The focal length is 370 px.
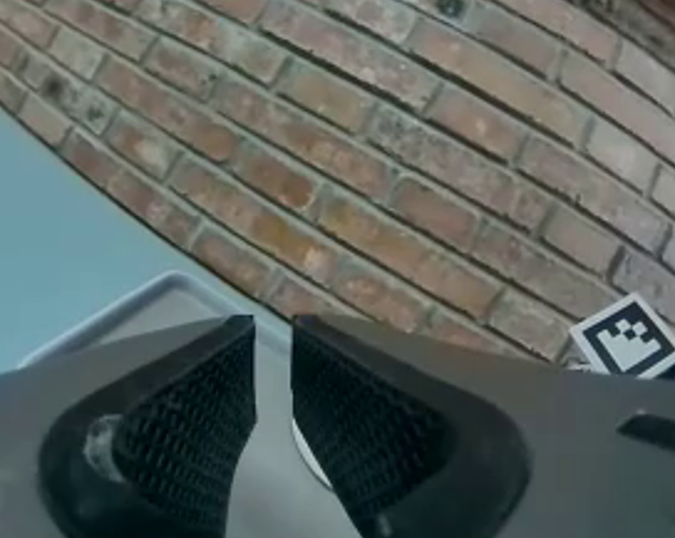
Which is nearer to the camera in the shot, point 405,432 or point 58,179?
point 405,432

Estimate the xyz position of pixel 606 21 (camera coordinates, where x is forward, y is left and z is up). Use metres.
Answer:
(0.376, -0.370, 0.282)

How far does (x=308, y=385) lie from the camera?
11.7 cm

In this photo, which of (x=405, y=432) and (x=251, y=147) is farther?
(x=251, y=147)

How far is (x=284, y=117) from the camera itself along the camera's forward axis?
0.42 meters

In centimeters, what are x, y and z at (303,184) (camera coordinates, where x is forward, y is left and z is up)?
(44.1, 3.9, 9.9)

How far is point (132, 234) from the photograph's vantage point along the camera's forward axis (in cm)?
42.7

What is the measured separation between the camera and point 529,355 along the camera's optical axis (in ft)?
1.60

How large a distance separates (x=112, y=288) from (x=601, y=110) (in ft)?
1.93

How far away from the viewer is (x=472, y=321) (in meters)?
0.48

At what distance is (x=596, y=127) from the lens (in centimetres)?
41.4

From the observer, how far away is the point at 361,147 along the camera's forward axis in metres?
0.43

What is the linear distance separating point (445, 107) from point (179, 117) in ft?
1.10

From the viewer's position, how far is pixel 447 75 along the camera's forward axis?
0.40 metres

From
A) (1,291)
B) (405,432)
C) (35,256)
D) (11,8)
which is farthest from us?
(11,8)

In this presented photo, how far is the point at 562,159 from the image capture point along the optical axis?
42.5 cm

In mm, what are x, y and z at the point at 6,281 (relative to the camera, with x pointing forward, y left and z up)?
(230, 248, -29)

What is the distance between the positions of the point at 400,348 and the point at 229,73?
42.8cm

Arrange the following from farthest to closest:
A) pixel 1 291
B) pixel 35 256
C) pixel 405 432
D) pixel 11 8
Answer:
pixel 11 8 > pixel 35 256 > pixel 1 291 > pixel 405 432

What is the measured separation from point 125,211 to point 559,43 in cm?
61.1

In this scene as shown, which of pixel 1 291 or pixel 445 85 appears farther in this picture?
pixel 445 85

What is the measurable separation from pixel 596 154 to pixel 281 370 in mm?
436

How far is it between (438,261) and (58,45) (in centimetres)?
62.8
